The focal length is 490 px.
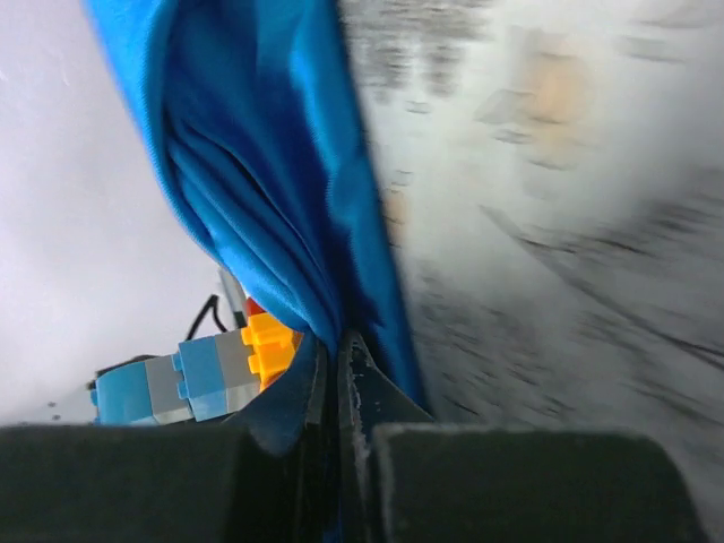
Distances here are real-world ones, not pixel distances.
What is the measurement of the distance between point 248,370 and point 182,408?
0.139 feet

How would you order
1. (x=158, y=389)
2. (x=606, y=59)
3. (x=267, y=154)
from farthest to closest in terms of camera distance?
(x=158, y=389), (x=267, y=154), (x=606, y=59)

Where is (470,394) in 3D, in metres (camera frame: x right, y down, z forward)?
(0.025, 0.028, 0.113)

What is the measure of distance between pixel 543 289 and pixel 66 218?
0.70 metres

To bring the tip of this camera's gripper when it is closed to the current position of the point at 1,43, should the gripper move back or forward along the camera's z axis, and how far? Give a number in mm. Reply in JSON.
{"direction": "forward", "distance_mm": 375}

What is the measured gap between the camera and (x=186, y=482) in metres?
0.03

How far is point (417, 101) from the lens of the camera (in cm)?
11.0

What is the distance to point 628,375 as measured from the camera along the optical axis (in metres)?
0.07

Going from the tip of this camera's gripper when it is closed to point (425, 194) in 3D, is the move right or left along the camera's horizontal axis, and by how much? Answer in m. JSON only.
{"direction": "right", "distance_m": 0.023}

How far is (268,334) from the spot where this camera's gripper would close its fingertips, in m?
0.11

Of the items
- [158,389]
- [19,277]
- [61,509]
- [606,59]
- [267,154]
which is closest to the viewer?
[61,509]

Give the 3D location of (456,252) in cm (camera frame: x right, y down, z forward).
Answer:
(2.0, -0.4, 10.7)

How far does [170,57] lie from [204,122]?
1.8cm

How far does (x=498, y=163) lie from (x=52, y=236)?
709 millimetres

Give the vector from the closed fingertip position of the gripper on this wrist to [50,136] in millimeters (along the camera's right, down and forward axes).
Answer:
(-378, -188, 436)

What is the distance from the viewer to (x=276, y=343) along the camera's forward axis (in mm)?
251

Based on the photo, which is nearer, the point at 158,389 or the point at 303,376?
the point at 303,376

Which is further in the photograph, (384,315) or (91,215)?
(91,215)

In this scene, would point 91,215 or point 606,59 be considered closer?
point 606,59

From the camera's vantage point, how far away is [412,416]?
81mm

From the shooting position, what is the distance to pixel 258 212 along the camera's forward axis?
0.434ft

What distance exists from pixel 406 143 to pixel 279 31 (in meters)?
0.05

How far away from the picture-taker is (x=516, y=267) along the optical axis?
8.9 centimetres

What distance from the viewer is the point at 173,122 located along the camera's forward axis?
128mm

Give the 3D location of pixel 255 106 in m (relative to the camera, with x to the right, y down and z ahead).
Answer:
(-0.030, -0.045, 0.134)

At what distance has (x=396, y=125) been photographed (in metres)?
0.12

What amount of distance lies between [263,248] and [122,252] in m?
0.65
